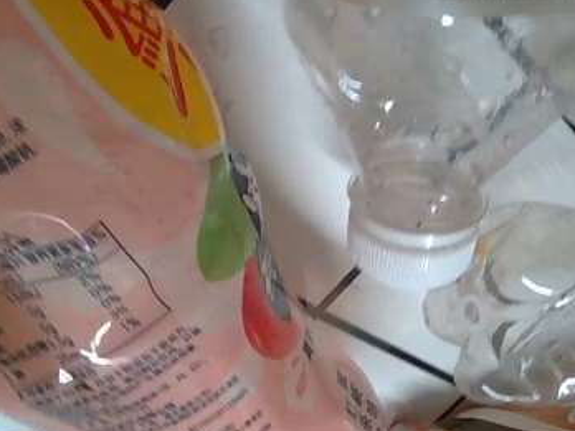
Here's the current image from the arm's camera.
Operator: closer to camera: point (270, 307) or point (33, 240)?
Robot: point (33, 240)
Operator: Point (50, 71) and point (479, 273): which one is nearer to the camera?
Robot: point (50, 71)
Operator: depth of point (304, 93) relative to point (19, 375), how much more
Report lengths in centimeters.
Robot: 6.0 centimetres
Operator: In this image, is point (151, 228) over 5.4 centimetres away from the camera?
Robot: yes
